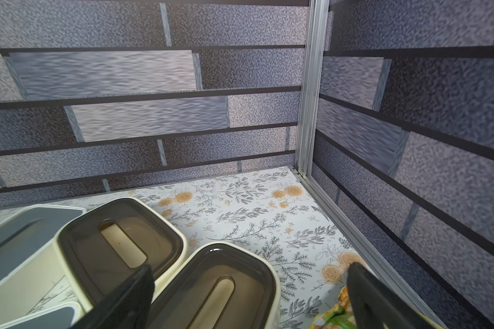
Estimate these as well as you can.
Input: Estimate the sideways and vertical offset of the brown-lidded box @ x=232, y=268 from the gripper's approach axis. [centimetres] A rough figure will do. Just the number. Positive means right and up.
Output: -2, -12
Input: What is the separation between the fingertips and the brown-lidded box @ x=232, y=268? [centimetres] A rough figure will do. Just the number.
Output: 15
